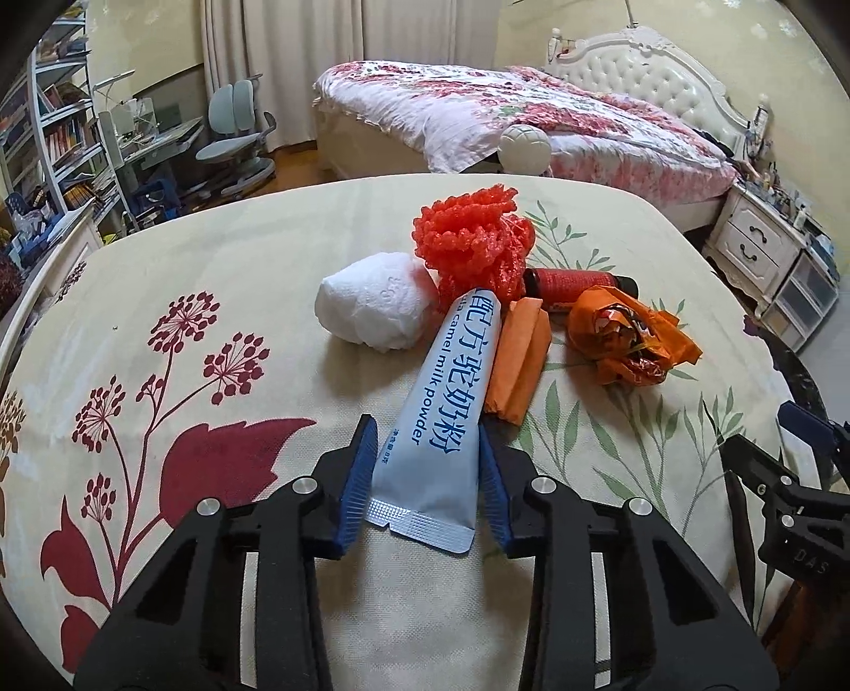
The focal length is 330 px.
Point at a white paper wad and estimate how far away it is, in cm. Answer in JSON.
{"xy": [371, 308], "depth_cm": 12.3}
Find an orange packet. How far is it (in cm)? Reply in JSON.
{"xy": [521, 359], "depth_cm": 12.2}
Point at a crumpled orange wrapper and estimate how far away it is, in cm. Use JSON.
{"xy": [627, 334], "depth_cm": 11.5}
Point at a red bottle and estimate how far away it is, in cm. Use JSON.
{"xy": [576, 281], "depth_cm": 15.5}
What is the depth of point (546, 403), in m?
0.134
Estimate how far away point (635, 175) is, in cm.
65.2
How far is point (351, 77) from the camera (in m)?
1.174
